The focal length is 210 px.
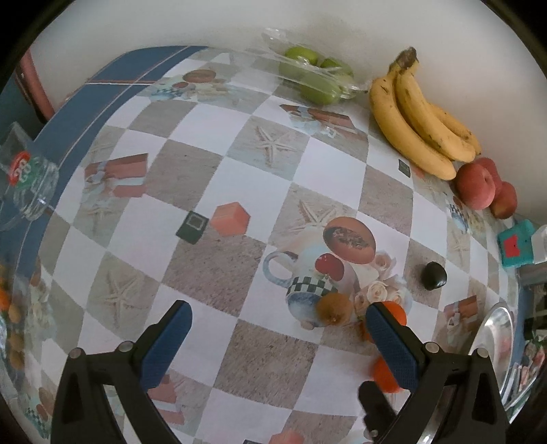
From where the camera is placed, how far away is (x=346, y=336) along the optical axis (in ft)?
0.51

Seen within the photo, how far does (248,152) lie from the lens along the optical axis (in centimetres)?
18.4

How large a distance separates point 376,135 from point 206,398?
1.101ft

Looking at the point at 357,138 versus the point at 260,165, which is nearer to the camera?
the point at 260,165

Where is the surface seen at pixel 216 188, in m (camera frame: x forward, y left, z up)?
(0.171, 0.052, 0.045)

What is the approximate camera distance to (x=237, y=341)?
14.2 centimetres

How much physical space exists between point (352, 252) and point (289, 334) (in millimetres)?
87

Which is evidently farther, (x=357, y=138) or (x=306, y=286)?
(x=357, y=138)

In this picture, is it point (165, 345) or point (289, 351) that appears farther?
point (289, 351)

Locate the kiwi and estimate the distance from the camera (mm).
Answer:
(334,309), 138 mm

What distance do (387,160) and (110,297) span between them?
31.7cm

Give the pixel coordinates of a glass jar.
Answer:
(31, 181)

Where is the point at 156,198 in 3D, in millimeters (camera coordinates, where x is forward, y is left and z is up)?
(161, 107, 37)

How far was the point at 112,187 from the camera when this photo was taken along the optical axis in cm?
15.6

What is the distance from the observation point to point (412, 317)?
0.17 m

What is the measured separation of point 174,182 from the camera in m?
0.17

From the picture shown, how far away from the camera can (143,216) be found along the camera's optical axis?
6.11 inches

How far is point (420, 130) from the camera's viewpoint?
7.51 inches

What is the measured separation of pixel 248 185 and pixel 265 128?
7.1cm
